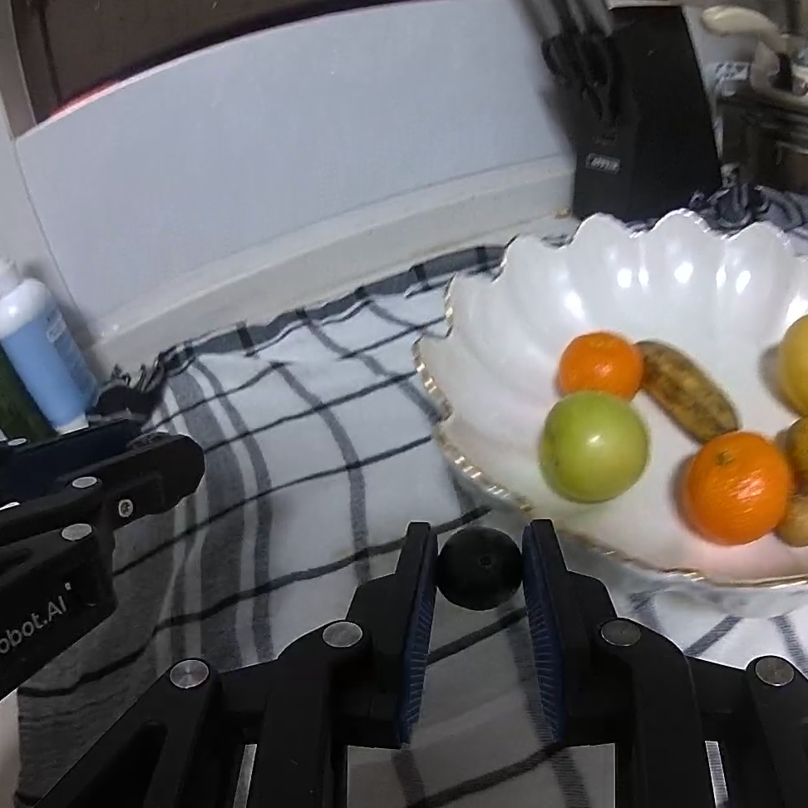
<question>If we cropped this photo down to only its right half, would the green fruit at (593, 443) still be in it?
1: yes 2: no</question>
<answer>1</answer>
<question>If each half of the frame held a separate inventory, which half's inventory, right or left, would contain the green fruit at (593, 443)?
1: right 2: left</question>
<answer>1</answer>
<question>Which half of a non-mirrored copy of this photo contains the part of the white scalloped bowl at (694, 288), left or right?
1: left 2: right</question>
<answer>2</answer>
